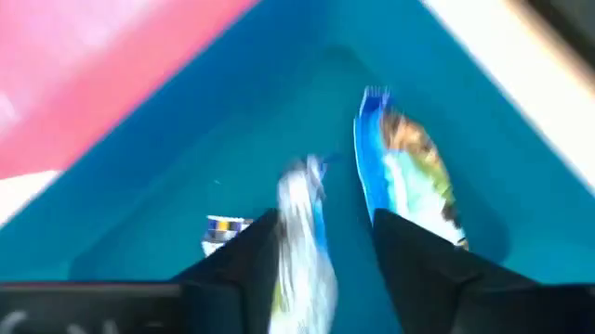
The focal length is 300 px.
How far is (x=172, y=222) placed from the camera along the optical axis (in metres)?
0.188

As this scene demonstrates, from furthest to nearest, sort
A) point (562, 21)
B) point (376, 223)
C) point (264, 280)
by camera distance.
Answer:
point (562, 21)
point (376, 223)
point (264, 280)

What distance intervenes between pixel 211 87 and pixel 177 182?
63 millimetres

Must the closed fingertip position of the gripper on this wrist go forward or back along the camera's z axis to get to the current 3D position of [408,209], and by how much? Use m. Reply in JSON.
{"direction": "forward", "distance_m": 0.044}

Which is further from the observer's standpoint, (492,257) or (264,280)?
(492,257)

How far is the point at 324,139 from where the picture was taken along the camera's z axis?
0.181 metres

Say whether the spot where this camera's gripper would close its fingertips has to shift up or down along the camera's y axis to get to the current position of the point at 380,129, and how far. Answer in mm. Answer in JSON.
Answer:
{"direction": "up", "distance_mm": 39}

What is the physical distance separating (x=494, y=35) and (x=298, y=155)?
0.133 meters

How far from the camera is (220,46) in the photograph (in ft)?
0.580

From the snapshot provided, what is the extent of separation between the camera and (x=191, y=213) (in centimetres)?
18.7

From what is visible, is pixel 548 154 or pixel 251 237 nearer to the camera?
pixel 251 237

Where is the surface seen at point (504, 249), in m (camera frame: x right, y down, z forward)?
(0.114, 0.045, 0.165)

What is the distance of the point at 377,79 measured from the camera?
0.586 ft

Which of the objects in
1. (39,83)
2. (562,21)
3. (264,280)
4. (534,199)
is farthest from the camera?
(39,83)

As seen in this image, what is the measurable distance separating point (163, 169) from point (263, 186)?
6.5 centimetres

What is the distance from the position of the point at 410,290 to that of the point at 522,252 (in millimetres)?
116

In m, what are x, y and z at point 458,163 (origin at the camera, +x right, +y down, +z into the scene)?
(0.087, -0.003, 0.163)

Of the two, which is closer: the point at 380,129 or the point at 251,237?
the point at 251,237

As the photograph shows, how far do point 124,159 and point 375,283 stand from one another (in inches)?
6.47

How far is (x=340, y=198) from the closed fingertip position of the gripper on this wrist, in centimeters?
7.2

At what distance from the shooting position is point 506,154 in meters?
0.135

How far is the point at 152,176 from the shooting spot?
190 millimetres

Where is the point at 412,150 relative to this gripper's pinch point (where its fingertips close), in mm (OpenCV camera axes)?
(47, -28, 43)

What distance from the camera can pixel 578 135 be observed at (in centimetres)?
16.7

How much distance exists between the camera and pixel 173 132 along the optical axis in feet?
0.610

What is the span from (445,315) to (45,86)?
0.842 feet

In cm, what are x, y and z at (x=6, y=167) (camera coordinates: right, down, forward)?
(-19.6, -0.1, 20.0)
